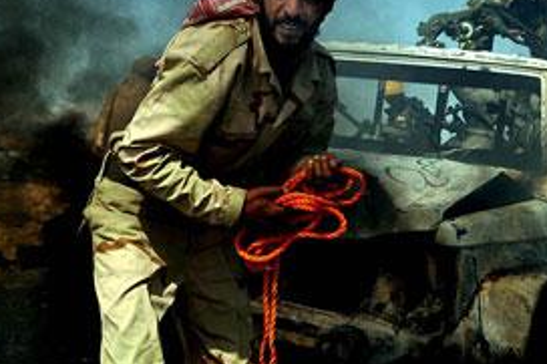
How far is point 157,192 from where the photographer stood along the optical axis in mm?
2690

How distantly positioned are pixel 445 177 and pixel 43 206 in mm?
13418

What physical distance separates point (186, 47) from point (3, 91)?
9.78m

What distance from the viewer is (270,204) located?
2808mm

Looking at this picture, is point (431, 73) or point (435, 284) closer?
point (435, 284)

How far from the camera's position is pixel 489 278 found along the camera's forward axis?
315cm

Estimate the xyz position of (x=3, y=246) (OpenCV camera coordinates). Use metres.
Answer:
(-3.07, 0.73, 11.19)

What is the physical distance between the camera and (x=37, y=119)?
12473 millimetres

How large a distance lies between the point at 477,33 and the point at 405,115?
2.35 m

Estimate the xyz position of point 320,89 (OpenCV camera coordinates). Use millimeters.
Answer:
(149, -290, 3043)

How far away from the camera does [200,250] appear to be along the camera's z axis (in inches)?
115

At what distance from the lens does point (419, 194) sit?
3.21 metres

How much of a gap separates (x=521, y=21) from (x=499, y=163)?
333 cm

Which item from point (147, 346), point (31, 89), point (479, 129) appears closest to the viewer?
point (147, 346)

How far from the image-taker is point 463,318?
10.2 feet

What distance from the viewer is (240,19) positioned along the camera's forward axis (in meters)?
2.83

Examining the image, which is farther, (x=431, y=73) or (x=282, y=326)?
(x=431, y=73)

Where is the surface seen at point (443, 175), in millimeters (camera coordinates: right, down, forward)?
(593, -21, 3359)

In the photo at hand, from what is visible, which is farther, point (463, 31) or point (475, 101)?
point (463, 31)

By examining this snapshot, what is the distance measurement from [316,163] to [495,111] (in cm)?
225

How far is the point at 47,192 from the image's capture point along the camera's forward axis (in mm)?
16813

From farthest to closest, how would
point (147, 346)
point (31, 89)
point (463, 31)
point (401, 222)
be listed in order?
1. point (31, 89)
2. point (463, 31)
3. point (401, 222)
4. point (147, 346)

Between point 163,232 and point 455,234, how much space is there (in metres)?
0.96
